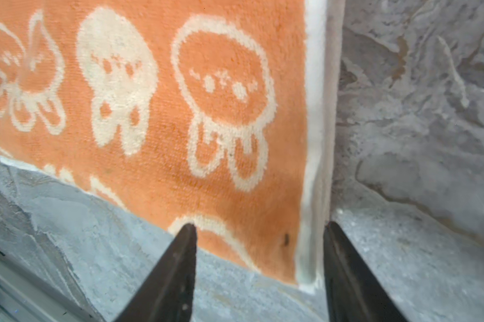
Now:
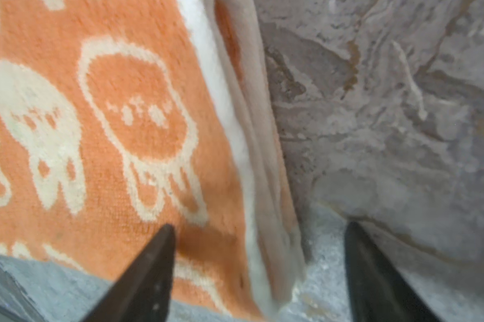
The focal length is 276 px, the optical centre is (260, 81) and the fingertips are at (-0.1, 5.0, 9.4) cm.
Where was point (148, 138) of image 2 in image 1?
[226, 106]
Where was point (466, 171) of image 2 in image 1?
out of view
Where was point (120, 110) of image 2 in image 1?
[202, 78]
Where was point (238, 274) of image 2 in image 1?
[283, 233]
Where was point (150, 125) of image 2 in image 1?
[230, 96]
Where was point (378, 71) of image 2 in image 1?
[424, 63]
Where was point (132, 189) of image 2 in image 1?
[192, 145]
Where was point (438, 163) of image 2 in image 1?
[479, 148]
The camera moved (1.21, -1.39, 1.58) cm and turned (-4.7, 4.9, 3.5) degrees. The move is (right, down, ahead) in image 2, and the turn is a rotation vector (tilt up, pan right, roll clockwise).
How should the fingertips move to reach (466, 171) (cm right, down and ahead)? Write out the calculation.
Same point in image 1: out of view, so can't triangulate
Depth ≈ 7.8 cm
Right of the camera ≈ 5.9 cm
Down from the camera ≈ 2.4 cm
Offset = (right, down, depth) - fingertips = (5.9, 2.4, 7.8) - (-0.1, 5.0, 9.4) = (6.0, -2.6, -1.6) cm
Between the fingers? no
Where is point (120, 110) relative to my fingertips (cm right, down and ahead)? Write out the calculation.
Same point in image 1: (202, 78)
Lens distortion: small
Corrected for the turn = (202, 78) rotated by (4.7, -4.9, -3.5) degrees = (176, 59)
Disparity in x = 176 - 120 = 56 px
Pixels from centre = 176 - 260 = -84 px
Depth = (focal length · move right - pixels from centre · move ahead) / disparity = (276 · 1.21 - (-84) · 1.58) / 56 = (333.96 - (-132.72)) / 56 = 466.68 / 56 = 8.3 cm
Right of the camera = (x - centre x) · depth / focal length = (120 - 260) · 8.3 / 276 = -4.2 cm
Down from the camera = (y - centre y) · depth / focal length = (110 - 81) · 8.3 / 276 = 0.9 cm
Offset = (right, down, depth) - fingertips = (-4.2, 0.9, 8.3) - (-0.1, 5.0, 9.4) = (-4.1, -4.1, -1.1) cm
Between the fingers? no
